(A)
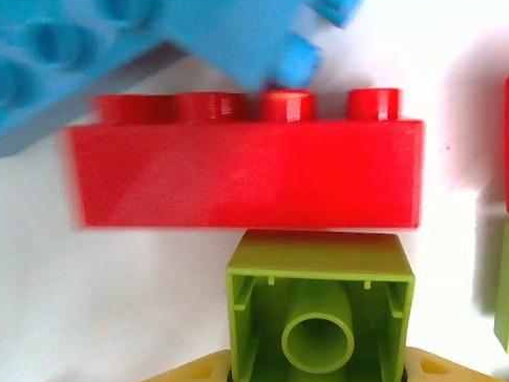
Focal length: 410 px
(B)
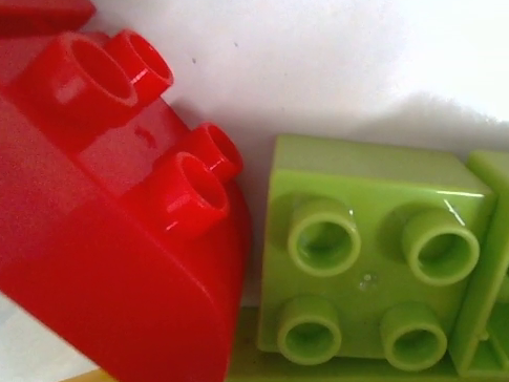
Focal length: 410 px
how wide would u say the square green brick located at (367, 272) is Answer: 0.029m
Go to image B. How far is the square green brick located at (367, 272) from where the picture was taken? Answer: 0.061m
